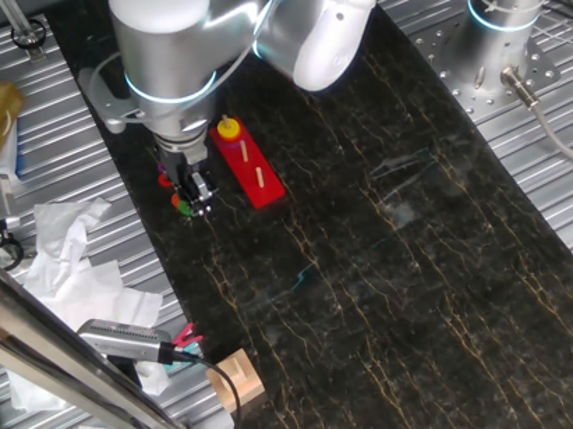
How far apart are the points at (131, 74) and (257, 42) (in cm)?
13.8
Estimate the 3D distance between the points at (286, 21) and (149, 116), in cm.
20.1
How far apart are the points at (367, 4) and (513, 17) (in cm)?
47.0
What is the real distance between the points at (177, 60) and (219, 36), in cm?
5.0
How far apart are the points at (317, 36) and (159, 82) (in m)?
0.174
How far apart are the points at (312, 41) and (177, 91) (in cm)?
15.9
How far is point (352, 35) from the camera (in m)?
0.678
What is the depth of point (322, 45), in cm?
65.8
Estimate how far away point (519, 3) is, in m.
1.024
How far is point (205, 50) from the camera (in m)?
0.670
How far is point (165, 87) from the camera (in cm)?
68.5
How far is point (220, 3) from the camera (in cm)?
64.2
